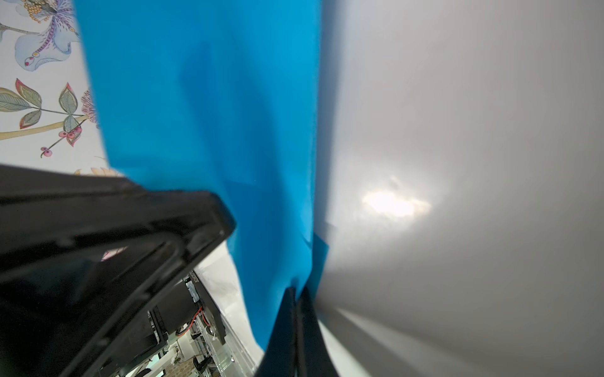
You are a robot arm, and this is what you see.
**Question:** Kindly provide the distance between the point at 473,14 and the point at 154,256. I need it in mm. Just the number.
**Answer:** 84

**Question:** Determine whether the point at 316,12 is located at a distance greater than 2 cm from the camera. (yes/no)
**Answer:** yes

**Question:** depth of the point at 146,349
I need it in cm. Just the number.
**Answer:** 31.1

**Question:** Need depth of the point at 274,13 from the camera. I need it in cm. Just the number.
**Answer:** 4.4

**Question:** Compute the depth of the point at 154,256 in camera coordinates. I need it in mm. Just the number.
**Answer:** 60

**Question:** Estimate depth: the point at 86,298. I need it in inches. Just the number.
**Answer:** 2.6

